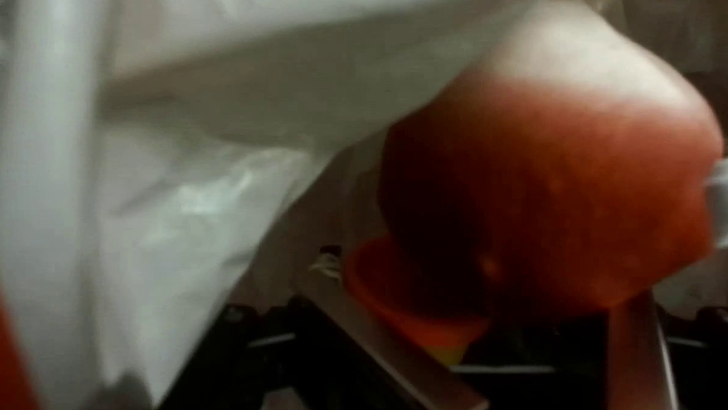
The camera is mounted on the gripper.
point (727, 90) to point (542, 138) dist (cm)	9
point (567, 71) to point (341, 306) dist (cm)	7
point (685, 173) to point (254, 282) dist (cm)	16
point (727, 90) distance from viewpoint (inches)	5
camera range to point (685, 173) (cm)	8
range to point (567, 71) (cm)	9
